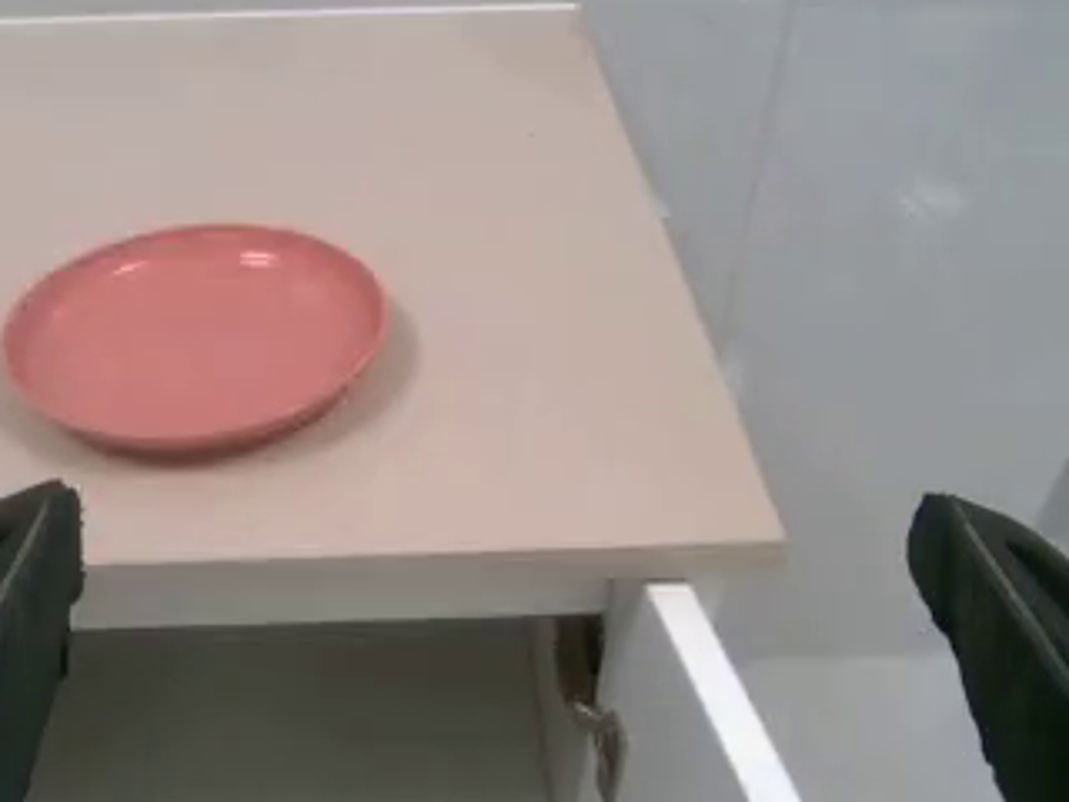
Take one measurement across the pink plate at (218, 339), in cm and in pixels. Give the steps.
Physical span ≈ 16.8 cm
Edge pixels: (5, 339), (382, 339)
Apparent span = 382 - 5 = 377 px
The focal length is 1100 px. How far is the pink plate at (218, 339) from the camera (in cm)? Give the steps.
Distance from the camera = focal length * physical span / apparent span = 1100 * 16.8 / 377 = 49.0 cm
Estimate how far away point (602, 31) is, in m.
0.852
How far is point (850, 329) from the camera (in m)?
1.080
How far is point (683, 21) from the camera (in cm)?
85.1
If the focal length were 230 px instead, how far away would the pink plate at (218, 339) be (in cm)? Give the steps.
Distance from the camera = focal length * physical span / apparent span = 230 * 16.8 / 377 = 10.2 cm
